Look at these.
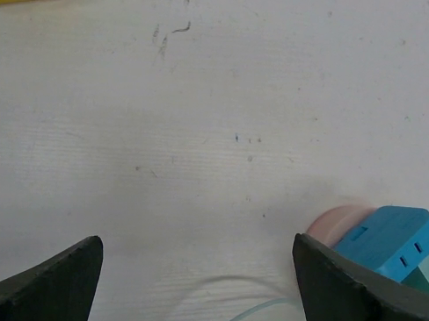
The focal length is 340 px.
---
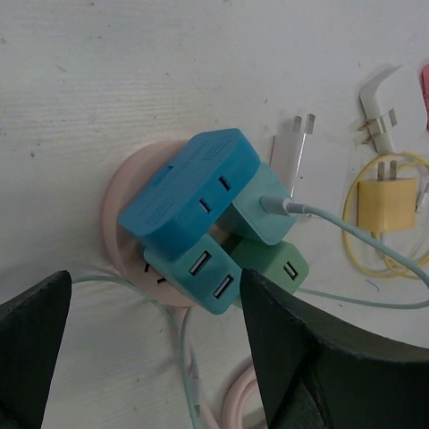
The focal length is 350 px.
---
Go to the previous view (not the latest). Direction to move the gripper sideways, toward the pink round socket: right.
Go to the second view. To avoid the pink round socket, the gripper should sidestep right.
